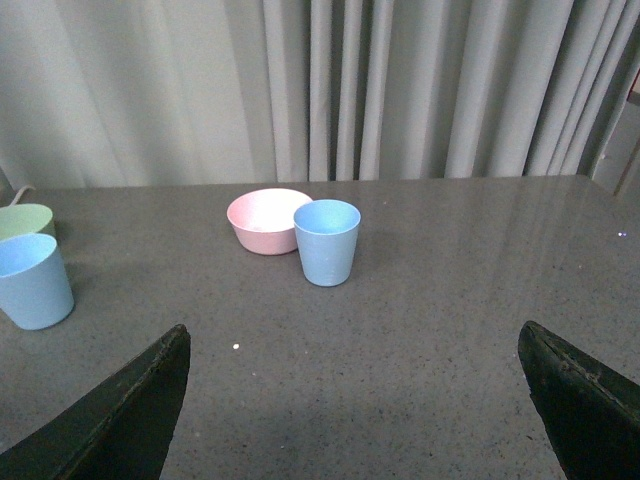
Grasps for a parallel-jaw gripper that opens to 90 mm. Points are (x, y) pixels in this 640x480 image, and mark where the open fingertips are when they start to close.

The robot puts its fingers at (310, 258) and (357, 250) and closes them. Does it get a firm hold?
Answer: No

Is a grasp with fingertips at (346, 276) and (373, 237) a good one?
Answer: No

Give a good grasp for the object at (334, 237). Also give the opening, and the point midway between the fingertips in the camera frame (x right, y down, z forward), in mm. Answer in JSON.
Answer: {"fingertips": [[292, 256], [366, 244]], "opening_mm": 86, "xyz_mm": [11, 6, 447]}

